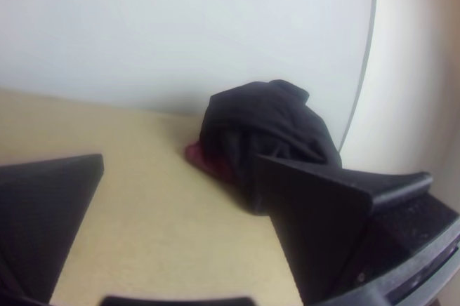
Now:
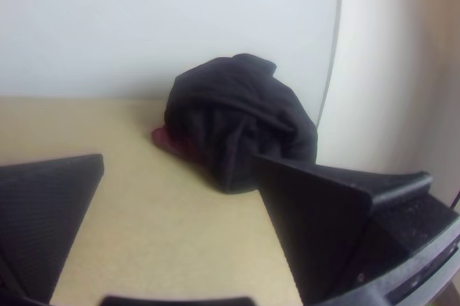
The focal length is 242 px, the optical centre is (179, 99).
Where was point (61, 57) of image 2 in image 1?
[96, 63]
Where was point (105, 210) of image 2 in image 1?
[136, 220]
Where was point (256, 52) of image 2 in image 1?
[291, 79]
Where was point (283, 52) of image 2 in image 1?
[314, 80]
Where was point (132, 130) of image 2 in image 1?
[164, 144]
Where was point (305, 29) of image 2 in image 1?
[336, 59]
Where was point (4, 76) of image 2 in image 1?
[36, 74]
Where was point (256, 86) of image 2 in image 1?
[291, 114]
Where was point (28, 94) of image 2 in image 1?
[58, 95]
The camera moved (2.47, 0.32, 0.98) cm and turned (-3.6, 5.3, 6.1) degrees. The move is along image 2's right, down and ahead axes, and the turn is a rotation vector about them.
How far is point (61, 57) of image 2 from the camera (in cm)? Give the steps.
In image 1: (96, 63)
Lens distortion: too large to triangulate
Estimated depth: about 63.1 cm
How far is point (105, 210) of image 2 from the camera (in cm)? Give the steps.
In image 1: (136, 220)
Lens distortion: too large to triangulate
Estimated depth: about 24.1 cm
